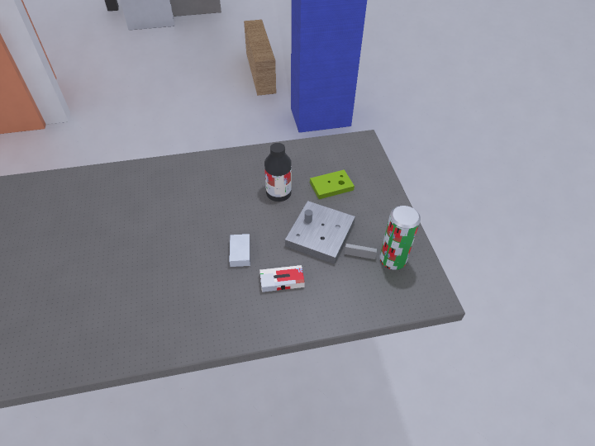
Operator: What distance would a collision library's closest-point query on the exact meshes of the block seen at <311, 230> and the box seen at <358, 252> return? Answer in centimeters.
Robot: 0.7
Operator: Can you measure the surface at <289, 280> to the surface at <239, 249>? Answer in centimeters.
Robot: 12.0
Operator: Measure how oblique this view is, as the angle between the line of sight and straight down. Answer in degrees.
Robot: 40
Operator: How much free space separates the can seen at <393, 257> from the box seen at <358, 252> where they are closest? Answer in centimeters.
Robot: 0.8
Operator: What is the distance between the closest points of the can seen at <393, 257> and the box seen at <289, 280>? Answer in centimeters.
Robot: 15.5
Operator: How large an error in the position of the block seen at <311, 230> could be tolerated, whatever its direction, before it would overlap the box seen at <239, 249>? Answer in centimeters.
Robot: 7.0
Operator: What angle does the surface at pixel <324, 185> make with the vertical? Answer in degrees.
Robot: 89
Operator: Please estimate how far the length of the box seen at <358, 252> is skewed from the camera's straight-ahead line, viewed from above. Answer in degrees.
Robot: 79
